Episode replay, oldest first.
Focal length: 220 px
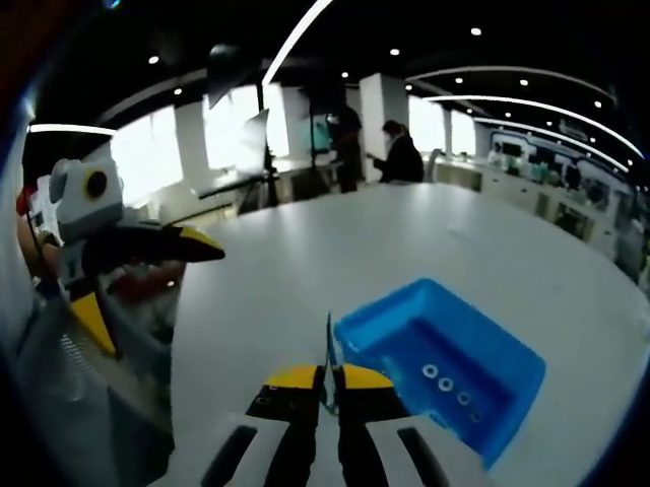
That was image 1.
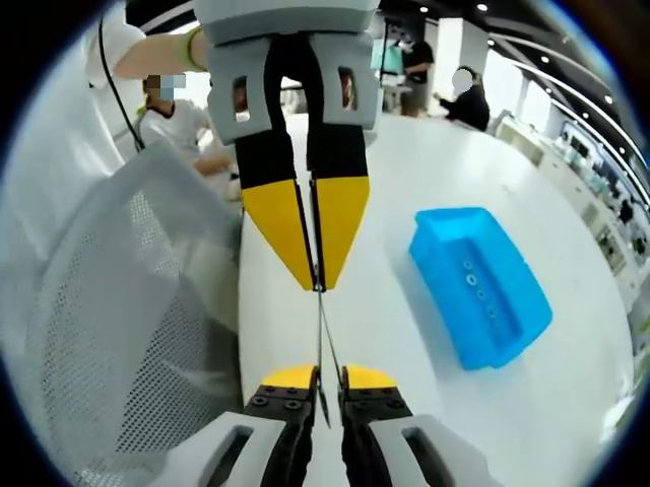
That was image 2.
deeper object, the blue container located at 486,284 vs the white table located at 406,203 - the white table
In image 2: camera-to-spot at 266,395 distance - 2.6 in
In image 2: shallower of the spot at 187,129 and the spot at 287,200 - the spot at 287,200
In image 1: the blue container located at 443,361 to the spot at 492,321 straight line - 2.5 in
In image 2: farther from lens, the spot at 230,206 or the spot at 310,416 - the spot at 230,206
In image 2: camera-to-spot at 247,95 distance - 2.6 in
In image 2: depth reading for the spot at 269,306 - 7.8 in
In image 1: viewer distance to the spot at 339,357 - 8.0 in
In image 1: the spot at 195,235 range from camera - 6.6 in
